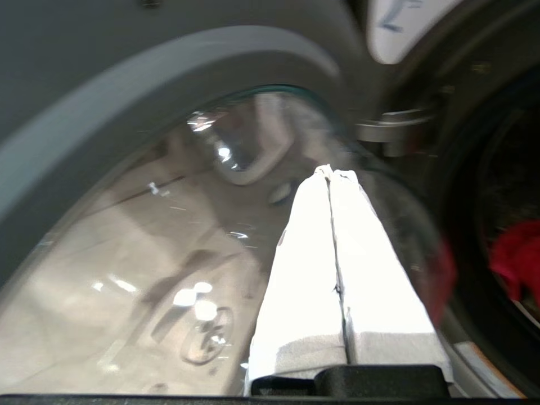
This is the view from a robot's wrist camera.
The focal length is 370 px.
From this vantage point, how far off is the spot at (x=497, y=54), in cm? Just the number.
28.6
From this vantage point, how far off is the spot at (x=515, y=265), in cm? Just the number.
48.2
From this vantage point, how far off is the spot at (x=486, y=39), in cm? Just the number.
28.7
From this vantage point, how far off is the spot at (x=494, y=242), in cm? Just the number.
50.5
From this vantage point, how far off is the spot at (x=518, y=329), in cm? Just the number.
45.9
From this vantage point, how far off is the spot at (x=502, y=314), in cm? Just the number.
47.1
